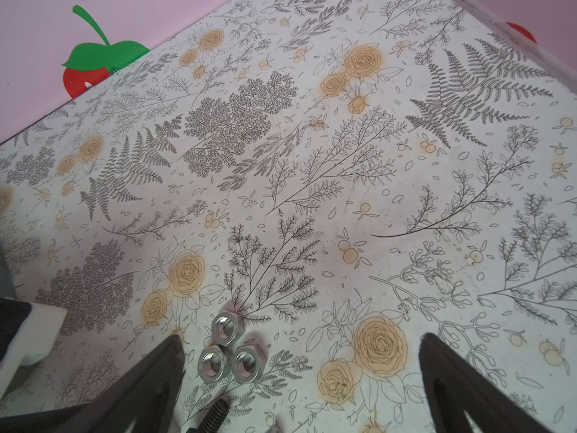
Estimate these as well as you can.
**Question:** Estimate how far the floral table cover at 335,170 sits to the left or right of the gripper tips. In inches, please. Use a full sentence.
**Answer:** I need to move sideways to line up with the floral table cover at 335,170, and the move is 1.3 in right.

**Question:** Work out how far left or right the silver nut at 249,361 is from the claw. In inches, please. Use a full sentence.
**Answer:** Lining my fingers up with the silver nut at 249,361 takes a sideways move of 1.7 in left.

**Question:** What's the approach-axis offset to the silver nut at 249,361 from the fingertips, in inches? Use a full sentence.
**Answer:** Ignoring sideways offset, the silver nut at 249,361 is ahead of the fingertips along the gripper's axis by 2.4 in.

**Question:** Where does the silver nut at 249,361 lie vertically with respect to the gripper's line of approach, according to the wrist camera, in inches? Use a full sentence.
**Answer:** Looking through the wrist camera, the vertical separation between the gripper's forward line and the silver nut at 249,361 is 3.9 in down.

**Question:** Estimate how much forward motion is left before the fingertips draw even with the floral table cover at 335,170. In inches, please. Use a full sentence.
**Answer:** The along-axis distance from the fingertips to the floral table cover at 335,170 works out to 6.6 in.

